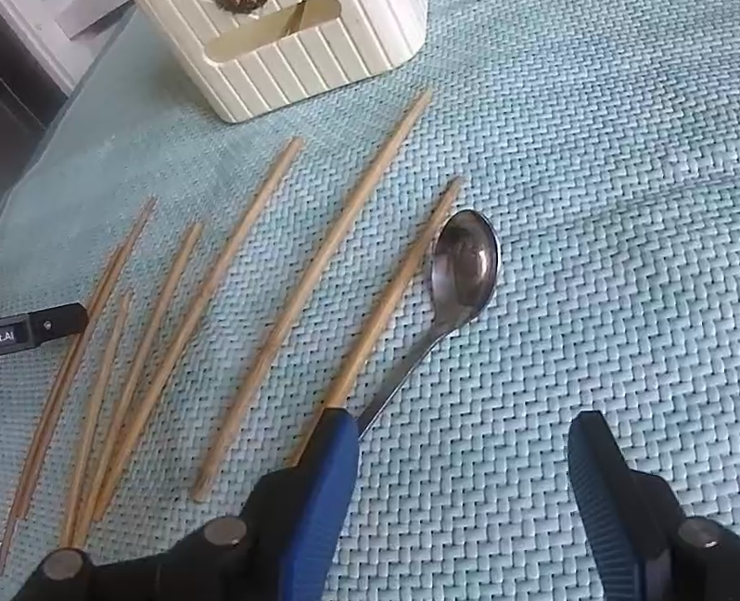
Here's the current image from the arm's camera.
Which is nearer to us in this shot, the surface at 248,173 or the surface at 513,340?
the surface at 513,340
Now find how far the surface at 606,544 is from the surface at 513,340. I need it in mm.
129mm
Please tell me the depth of the surface at 192,146 as seen from the camera. I need it in mm.
404mm
Please tell me whether the surface at 372,216 or the surface at 606,544 is farther from the camera.
the surface at 372,216
Is the surface at 626,390 less than 90mm out from the lens?
no
Can you estimate how far the surface at 626,390 is from the surface at 248,173 in mm?
248mm
How far is the surface at 556,268 from where the picture was taken in mm?
216mm
Quick check: how far is the surface at 372,216 from the surface at 192,146 in mm?
202mm
